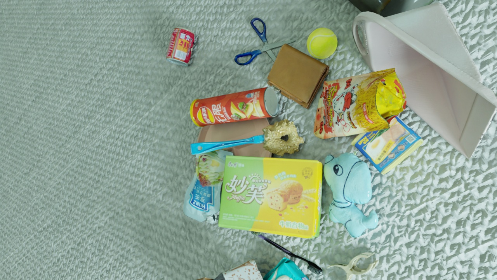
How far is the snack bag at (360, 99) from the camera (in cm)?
69.3
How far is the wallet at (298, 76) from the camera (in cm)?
81.6
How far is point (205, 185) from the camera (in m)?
0.861
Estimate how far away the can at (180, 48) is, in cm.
101.0
